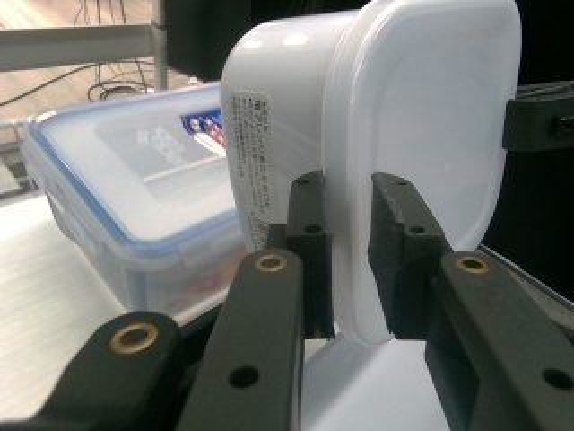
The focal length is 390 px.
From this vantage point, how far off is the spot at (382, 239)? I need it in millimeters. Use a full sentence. The spot at (382, 239) sits 95 mm from the camera.
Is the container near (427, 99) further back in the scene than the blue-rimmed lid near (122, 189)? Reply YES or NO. NO
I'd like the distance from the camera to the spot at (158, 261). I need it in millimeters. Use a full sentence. Along the camera's viewing axis, the spot at (158, 261) is 170 mm out.
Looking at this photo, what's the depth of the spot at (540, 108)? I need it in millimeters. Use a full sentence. The spot at (540, 108) sits 160 mm from the camera.
